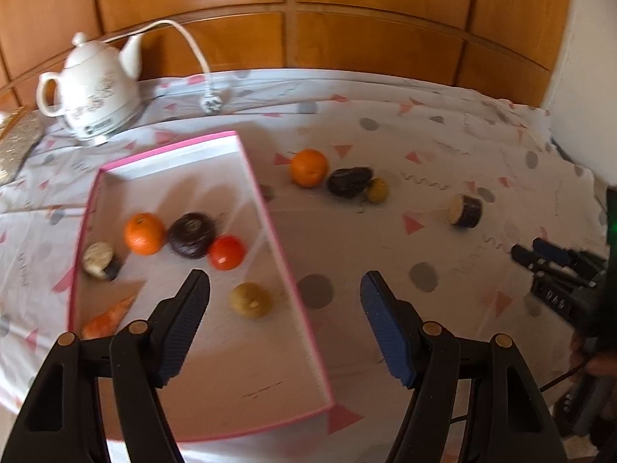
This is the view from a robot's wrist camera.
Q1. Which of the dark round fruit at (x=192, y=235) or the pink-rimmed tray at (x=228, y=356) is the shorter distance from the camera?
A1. pink-rimmed tray

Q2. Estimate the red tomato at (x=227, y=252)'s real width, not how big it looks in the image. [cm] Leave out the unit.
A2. 2.8

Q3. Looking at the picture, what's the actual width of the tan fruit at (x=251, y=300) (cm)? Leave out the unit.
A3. 2.9

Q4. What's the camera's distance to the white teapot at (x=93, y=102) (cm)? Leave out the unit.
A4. 32.8

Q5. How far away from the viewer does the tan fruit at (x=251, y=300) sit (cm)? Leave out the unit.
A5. 17.8

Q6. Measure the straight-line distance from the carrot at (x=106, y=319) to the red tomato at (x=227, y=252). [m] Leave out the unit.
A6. 0.120

